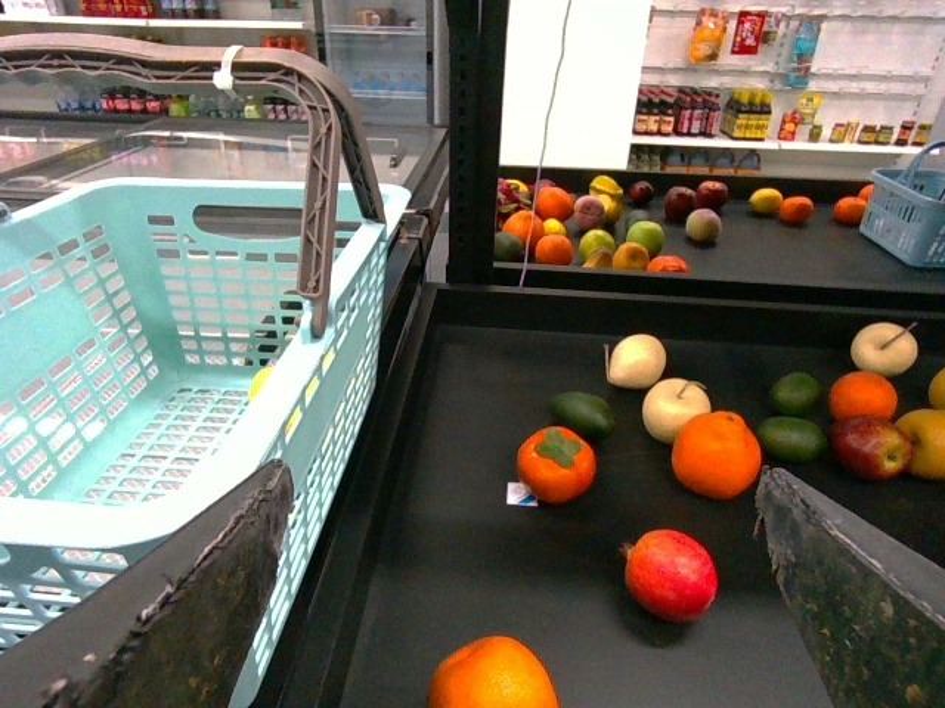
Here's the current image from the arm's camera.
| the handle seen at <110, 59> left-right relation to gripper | left |
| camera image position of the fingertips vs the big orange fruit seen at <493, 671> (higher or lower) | higher |
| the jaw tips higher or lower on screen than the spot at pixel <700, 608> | higher |
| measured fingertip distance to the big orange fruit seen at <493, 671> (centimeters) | 38.3 |
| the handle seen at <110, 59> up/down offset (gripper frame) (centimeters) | 5.4 up |
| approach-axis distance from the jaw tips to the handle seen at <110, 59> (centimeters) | 24.0 |
